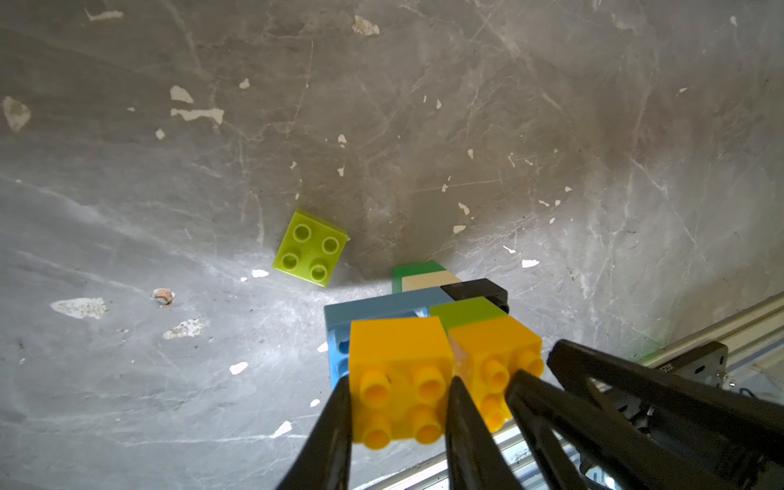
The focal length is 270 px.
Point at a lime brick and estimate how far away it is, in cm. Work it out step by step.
Pixel: (314, 240)
Endpoints: (299, 277), (323, 220)
Apparent span = sqrt((323 - 299)^2 + (277 - 220)^2) = 62 px
True span: about 3.3 cm
Depth = focal length * true span / apparent span = 270 * 3.3 / 62 = 14.4 cm
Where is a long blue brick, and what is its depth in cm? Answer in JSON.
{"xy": [404, 305], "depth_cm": 14.2}
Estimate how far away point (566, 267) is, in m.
0.229
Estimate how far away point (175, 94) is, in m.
0.136
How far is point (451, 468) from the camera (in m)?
0.082
